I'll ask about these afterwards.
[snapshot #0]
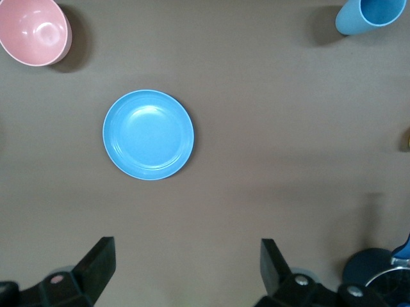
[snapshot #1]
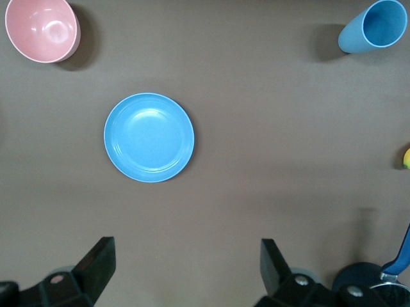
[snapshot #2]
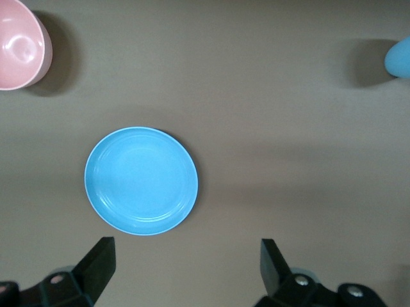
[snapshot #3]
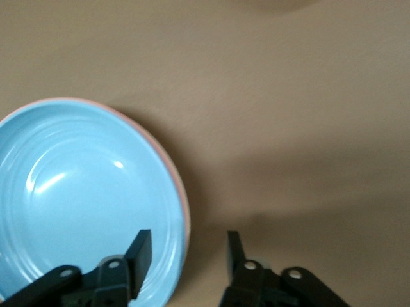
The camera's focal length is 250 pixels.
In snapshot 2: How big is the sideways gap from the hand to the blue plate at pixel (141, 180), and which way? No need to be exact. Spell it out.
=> Left: ten centimetres
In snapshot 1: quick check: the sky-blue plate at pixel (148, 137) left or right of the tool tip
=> Left
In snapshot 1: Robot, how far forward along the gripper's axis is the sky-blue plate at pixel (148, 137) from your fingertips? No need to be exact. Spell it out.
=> Forty-one centimetres
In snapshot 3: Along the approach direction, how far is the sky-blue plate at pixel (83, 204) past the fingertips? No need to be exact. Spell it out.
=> Seven centimetres
